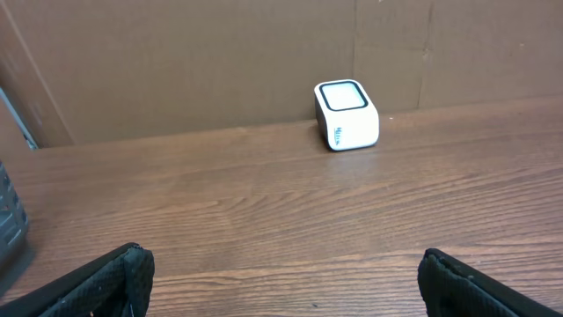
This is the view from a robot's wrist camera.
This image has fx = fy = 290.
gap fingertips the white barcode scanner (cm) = 42.1
